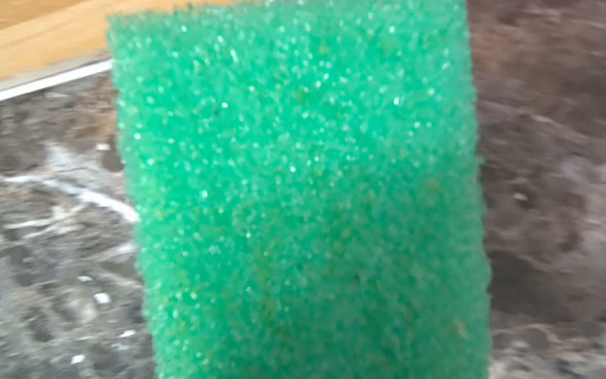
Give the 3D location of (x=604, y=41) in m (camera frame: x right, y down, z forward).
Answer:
(0.105, -0.048, 0.140)

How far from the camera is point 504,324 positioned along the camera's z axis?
0.146 metres

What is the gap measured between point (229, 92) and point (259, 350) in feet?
0.143

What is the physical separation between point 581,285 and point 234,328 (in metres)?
0.124

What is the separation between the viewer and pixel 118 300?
0.198 m

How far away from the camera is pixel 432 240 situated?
0.073 m

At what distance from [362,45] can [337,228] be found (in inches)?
1.23

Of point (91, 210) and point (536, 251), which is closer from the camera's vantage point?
point (536, 251)

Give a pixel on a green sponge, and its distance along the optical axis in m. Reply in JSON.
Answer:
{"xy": [305, 220], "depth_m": 0.075}

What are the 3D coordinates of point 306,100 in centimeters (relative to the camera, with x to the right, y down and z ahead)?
(0.1, -1.5, 7.7)

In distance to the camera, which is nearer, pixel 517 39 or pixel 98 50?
pixel 517 39

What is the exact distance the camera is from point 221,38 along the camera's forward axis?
78 mm

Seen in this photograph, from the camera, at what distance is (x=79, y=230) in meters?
0.207

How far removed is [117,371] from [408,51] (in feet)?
0.611

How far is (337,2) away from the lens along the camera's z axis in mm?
78

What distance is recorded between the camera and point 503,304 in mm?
147

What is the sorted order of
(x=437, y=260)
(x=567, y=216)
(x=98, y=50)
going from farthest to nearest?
1. (x=98, y=50)
2. (x=567, y=216)
3. (x=437, y=260)

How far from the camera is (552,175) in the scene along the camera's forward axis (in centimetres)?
14.4
